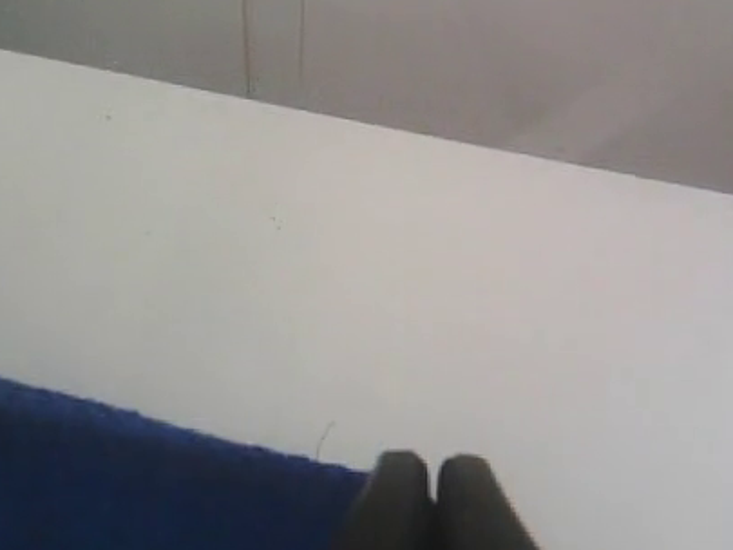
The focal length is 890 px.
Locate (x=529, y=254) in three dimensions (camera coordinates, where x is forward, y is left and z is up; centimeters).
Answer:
(45.7, -8.4, 1.1)

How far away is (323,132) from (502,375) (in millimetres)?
186

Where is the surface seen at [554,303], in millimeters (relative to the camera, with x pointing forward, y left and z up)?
(436, -93, -14)

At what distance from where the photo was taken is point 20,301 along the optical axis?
1.373 ft

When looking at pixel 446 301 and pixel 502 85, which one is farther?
pixel 502 85

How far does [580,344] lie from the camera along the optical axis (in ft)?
1.378

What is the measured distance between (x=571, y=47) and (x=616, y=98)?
7.8 centimetres

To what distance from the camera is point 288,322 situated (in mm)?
419

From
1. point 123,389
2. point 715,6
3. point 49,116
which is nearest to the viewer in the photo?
point 123,389

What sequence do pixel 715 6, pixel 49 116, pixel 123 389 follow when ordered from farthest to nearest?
pixel 715 6 > pixel 49 116 > pixel 123 389

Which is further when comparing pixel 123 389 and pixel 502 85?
pixel 502 85

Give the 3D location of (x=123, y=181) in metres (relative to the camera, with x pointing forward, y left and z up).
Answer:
(0.474, 0.125, 0.048)

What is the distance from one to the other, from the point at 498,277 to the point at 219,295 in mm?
137

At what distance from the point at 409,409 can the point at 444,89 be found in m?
0.652

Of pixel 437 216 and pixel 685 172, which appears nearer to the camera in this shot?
pixel 437 216

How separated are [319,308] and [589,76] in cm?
61.3

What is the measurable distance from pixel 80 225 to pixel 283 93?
60.4 cm

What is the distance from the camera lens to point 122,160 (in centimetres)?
48.5

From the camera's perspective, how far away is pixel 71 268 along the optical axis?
433 millimetres

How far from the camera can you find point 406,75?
980 millimetres

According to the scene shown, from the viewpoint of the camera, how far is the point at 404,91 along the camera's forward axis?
0.994 meters

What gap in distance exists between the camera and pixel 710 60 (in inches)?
35.15

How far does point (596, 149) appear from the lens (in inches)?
39.31
